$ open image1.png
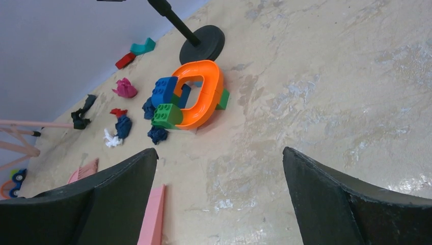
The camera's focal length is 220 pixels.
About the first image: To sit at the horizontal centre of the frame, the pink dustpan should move right.
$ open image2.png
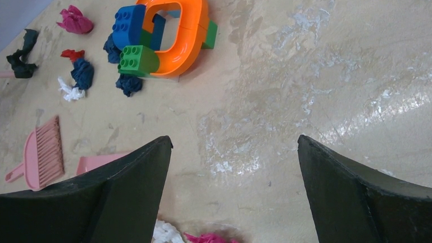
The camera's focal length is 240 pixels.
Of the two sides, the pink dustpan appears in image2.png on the left.
